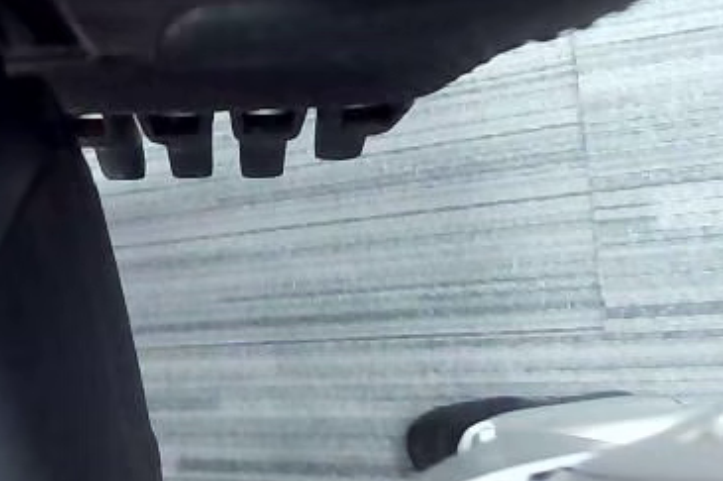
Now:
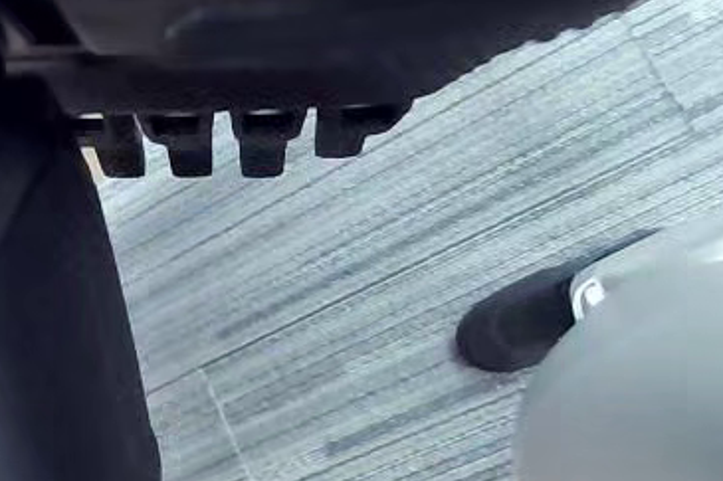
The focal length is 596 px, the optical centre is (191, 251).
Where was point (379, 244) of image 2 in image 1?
[352, 307]
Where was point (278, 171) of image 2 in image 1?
on the gripper
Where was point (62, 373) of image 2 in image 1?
on the gripper
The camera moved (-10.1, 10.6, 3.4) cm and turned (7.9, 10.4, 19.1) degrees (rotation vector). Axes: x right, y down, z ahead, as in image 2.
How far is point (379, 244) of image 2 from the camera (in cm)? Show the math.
In image 1: (352, 307)
Lens distortion: small
With the camera's turn undone = (352, 307) rotated by (-7.9, -10.4, -19.1) degrees = (266, 349)
Parallax in x = 266 − 379 = -113 px
Pixels from centre = 266 − 191 = 75 px
Depth = (focal length × move right − pixels from centre × move ahead) / parallax = (596 × (-10.1) − 75 × 3.4) / (-113) = (-6019.6 − 255) / (-113) = -6274.6 / (-113) = 55.5 cm
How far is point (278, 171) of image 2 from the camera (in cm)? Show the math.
In image 1: it moves with the camera, so can't triangulate
Depth by eye ≈ 12.3 cm
